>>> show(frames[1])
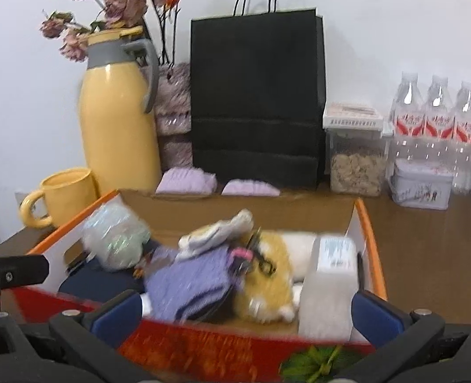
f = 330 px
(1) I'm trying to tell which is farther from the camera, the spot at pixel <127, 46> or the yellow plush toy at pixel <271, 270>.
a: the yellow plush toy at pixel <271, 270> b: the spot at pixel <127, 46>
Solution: b
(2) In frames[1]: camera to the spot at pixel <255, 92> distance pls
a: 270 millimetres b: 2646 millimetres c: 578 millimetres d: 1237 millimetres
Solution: c
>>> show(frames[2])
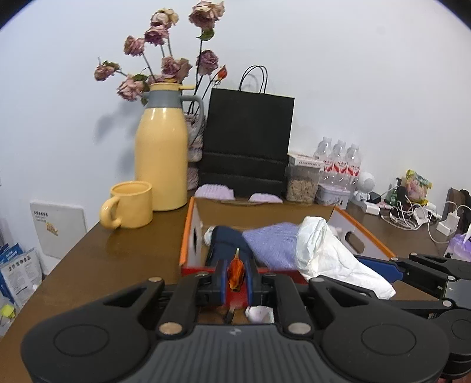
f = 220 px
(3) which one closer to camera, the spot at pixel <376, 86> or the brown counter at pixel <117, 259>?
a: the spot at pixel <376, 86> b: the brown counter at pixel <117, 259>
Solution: b
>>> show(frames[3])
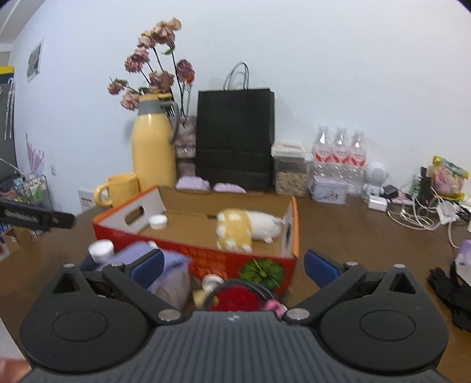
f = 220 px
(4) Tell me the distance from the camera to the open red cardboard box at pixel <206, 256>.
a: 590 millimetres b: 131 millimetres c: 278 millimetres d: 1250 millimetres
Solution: c
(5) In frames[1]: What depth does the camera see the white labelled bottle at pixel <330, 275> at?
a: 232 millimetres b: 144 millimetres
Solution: a
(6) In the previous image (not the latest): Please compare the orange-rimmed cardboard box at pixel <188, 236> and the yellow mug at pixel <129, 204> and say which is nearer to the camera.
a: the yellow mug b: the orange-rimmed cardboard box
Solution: b
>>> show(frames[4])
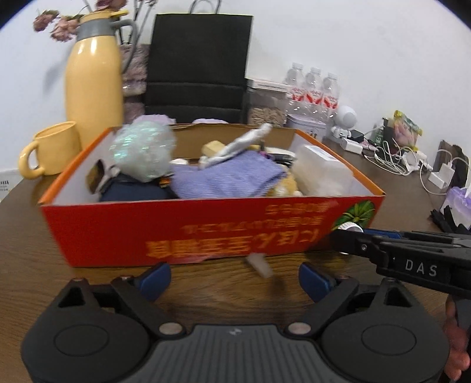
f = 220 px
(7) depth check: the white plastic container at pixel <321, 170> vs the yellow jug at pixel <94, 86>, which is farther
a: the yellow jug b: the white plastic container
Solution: a
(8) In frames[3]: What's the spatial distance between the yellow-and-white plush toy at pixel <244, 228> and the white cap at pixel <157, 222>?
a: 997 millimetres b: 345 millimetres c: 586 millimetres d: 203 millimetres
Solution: d
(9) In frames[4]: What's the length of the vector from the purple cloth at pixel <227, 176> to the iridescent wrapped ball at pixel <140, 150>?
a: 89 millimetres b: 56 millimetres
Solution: a
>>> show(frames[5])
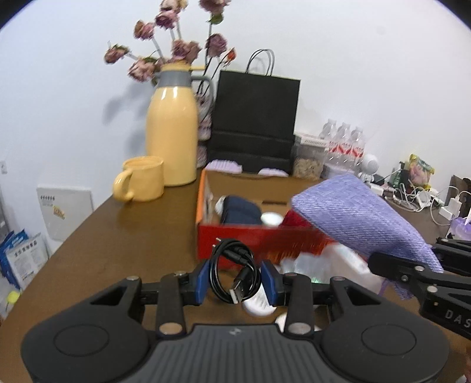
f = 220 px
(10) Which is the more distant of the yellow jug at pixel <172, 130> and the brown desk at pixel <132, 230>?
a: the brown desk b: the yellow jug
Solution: b
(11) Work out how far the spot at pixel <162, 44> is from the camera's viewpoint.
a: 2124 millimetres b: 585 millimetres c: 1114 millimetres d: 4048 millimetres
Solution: b
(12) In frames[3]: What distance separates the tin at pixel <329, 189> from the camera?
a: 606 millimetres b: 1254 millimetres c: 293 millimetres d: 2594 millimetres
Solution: a
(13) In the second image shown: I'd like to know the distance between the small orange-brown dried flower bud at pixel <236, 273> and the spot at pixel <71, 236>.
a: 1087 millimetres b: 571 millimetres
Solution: a
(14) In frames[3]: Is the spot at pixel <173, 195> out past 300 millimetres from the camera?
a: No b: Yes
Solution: b
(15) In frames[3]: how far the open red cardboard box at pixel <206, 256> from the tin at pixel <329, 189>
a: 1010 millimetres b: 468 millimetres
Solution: b
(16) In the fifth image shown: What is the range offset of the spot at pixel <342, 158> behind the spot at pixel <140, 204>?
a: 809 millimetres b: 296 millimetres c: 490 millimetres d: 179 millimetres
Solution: b
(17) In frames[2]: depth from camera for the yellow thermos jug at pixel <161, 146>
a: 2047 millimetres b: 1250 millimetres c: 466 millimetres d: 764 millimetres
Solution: c
